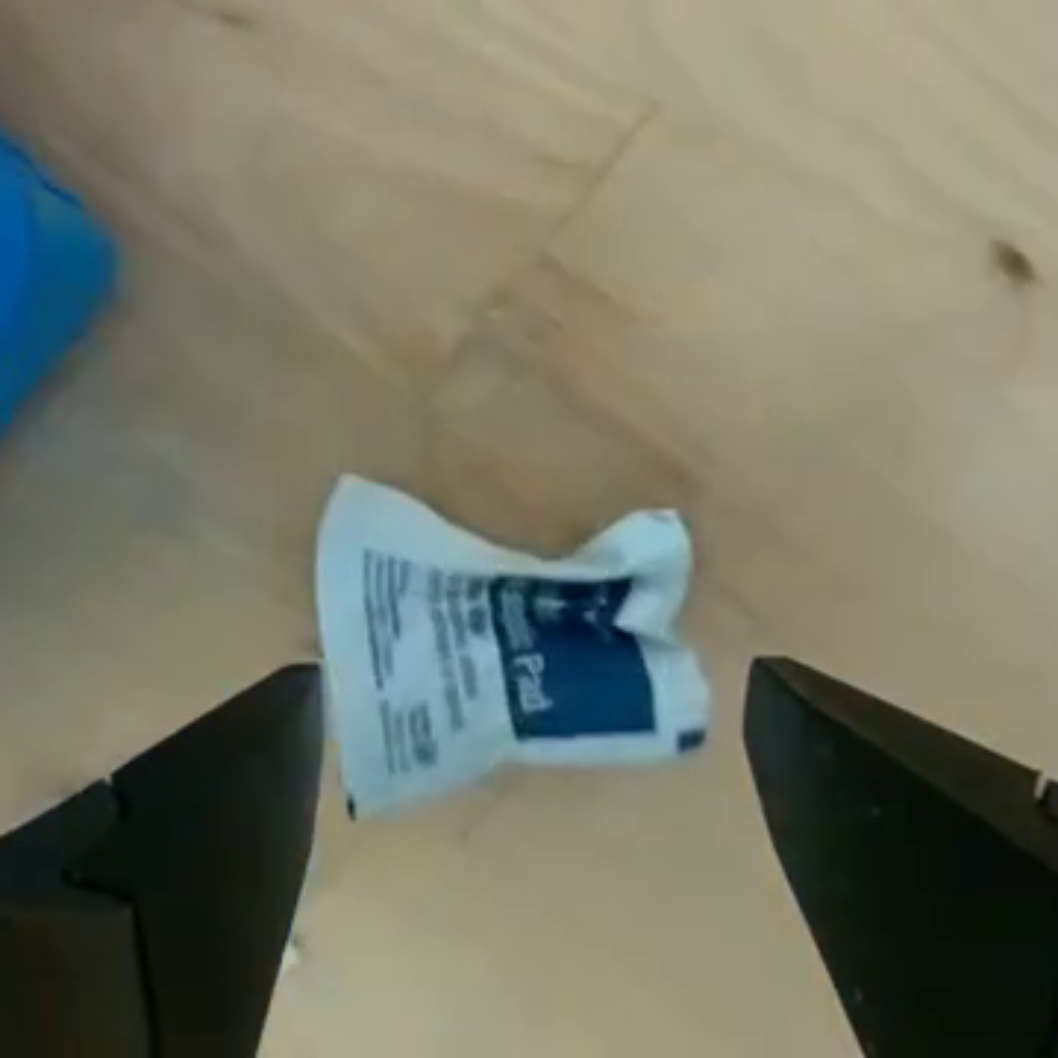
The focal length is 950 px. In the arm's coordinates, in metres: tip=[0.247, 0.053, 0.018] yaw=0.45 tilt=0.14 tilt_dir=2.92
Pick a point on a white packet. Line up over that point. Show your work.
White packet: at (509, 656)
Where the gripper would land: (534, 642)
Offset right in the picture ≈ -0.003 m
Offset up in the picture ≈ -0.002 m
Picture right, in the arm's axes = (cos(yaw), sin(yaw)) = (cos(0.45), sin(0.45)) = (0.900, 0.435)
Picture up, in the arm's axes = (-sin(yaw), cos(yaw)) = (-0.435, 0.900)
Move = offset right × picture right + offset up × picture up = -0.003 × (0.900, 0.435) + (-0.002) × (-0.435, 0.900) = (-0.002, -0.003) m
Target = tip + move = (0.247, 0.053) + (-0.002, -0.003) = (0.245, 0.050) m
Length of the move = √((-0.002)² + (-0.003)²) = 0.004 m
Lined up already (within 0.02 m)? 0.004 < 0.02, so yes
